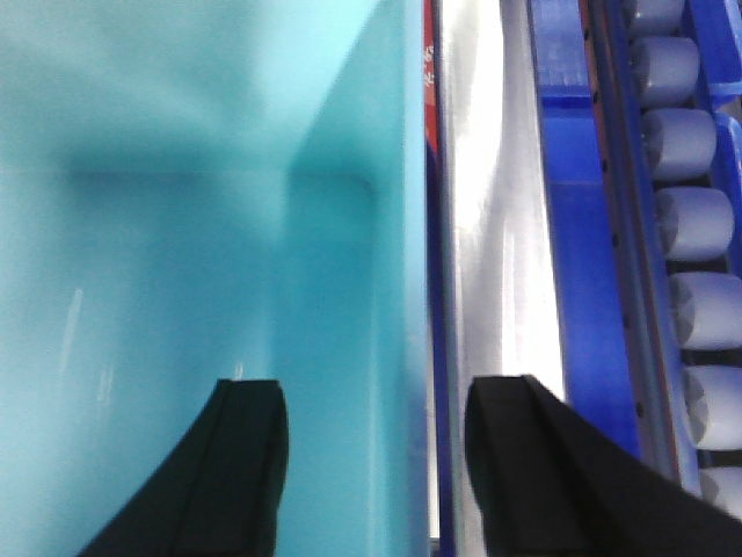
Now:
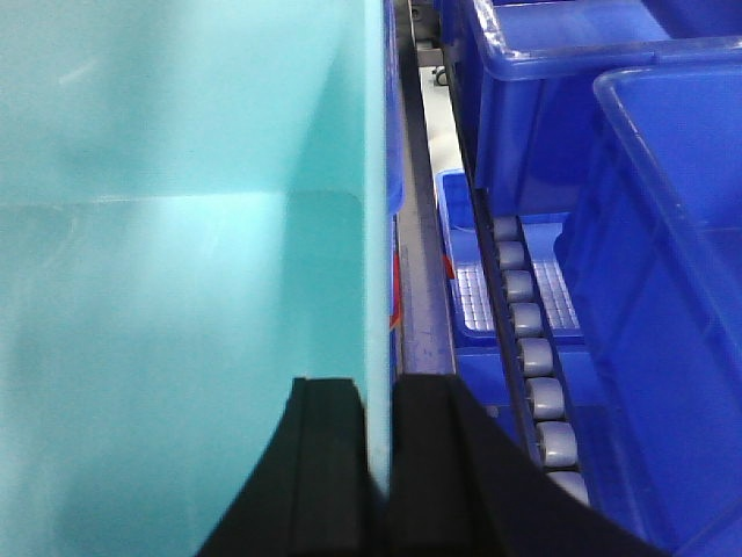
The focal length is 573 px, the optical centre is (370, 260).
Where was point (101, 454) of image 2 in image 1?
out of view
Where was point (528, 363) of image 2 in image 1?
[672, 160]
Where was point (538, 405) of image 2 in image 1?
[689, 243]
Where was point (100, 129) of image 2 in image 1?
out of view
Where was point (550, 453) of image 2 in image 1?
[707, 335]
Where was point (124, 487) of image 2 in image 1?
out of view
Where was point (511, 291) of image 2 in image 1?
[647, 15]
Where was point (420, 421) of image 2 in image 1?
on the gripper
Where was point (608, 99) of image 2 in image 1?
out of view
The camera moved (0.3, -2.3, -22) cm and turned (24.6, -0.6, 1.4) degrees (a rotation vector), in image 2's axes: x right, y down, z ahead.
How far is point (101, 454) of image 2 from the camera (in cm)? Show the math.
Same point in image 1: out of view, so can't triangulate
Estimated depth ≈ 22.6 cm
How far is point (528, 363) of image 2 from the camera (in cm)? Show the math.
Same point in image 1: (672, 160)
Lens distortion: small
Corrected for the turn = (672, 160) rotated by (-24.6, 0.6, -1.4) degrees = (685, 403)
Shift in x = 685 - 528 = 157 px
Pixels from centre = 685 - 370 = 315 px
Depth = (focal length * move right - pixels from centre * move ahead) / shift = (573 * 0.3 - 315 * (-22)) / 157 = (171.9 - (-6930)) / 157 = 7101.9 / 157 = 45.2 cm
